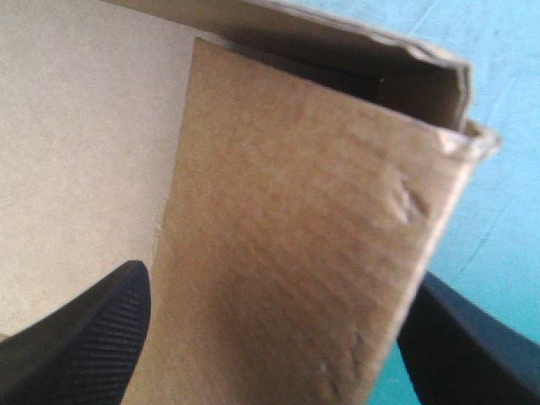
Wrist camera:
Input: Which lies at the greater depth: the surface at (x=99, y=283) or the surface at (x=267, y=58)?
1: the surface at (x=267, y=58)
2: the surface at (x=99, y=283)
Output: 1: the surface at (x=267, y=58)
Input: What's the range from the camera to the surface at (x=185, y=120)?
1: 3 inches
2: 7 inches
Output: 2: 7 inches
Input: The surface at (x=481, y=22) is how far from the surface at (x=267, y=58)?
1: 3 inches
2: 5 inches
Output: 1: 3 inches
Input: Can you see whether the surface at (x=481, y=22) or the surface at (x=481, y=376) is farther from the camera?
1: the surface at (x=481, y=376)
2: the surface at (x=481, y=22)
Output: 2: the surface at (x=481, y=22)
